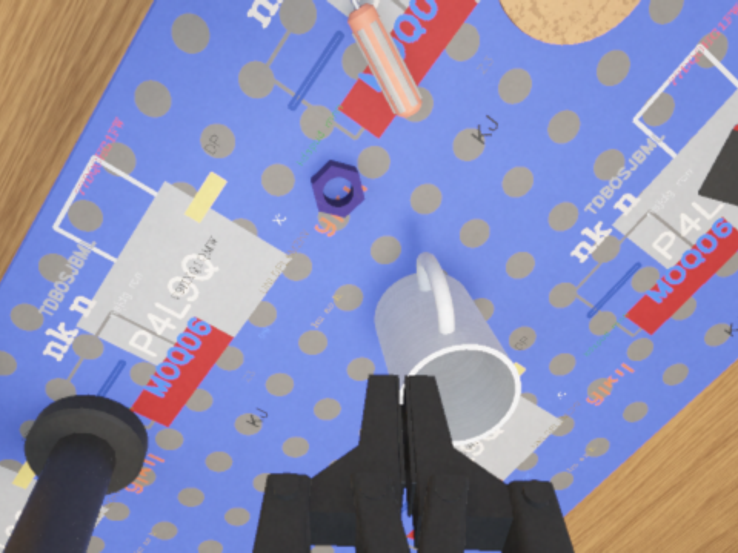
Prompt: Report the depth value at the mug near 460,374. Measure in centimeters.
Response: Estimated at 44.3 centimeters.

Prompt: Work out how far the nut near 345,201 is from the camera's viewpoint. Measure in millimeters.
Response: Roughly 402 millimeters.

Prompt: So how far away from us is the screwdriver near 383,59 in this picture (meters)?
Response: Around 0.358 meters.

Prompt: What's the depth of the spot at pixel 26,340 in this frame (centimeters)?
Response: 42.4 centimeters or so.

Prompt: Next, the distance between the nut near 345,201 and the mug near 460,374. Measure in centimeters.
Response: roughly 15.4 centimeters

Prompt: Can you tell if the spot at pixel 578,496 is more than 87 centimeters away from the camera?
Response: no

